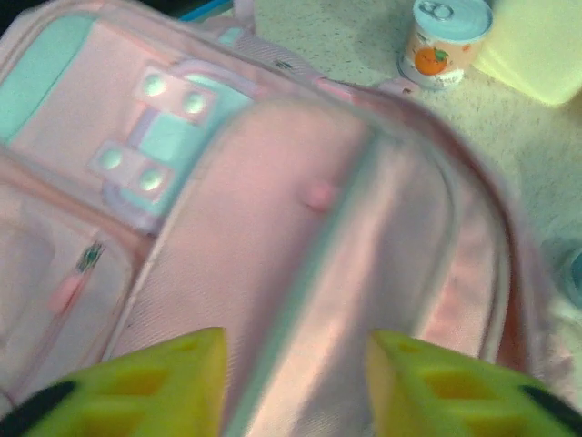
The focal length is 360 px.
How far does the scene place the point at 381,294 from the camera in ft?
0.700

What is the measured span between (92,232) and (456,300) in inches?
9.37

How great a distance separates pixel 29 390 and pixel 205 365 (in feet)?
0.668

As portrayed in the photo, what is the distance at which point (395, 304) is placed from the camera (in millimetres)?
210

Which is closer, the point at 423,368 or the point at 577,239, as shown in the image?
the point at 423,368

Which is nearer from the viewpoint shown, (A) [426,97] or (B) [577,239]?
(B) [577,239]

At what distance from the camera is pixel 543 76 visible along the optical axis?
34.7 cm

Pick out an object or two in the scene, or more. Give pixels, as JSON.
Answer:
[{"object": "bag", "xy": [273, 209]}]

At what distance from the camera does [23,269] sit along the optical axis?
0.770 ft

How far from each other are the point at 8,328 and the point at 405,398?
263 millimetres

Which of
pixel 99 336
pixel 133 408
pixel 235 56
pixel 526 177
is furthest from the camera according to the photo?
pixel 526 177

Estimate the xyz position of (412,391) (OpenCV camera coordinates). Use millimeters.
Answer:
(21, 30, 61)

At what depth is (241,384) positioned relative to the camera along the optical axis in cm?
19.4

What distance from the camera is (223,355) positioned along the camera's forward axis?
9.0 cm

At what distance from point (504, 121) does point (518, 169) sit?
57 millimetres

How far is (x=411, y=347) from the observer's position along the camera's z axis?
79mm

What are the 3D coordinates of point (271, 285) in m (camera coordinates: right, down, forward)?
(-0.012, 0.041, 0.216)

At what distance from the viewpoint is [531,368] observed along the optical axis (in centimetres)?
20.3
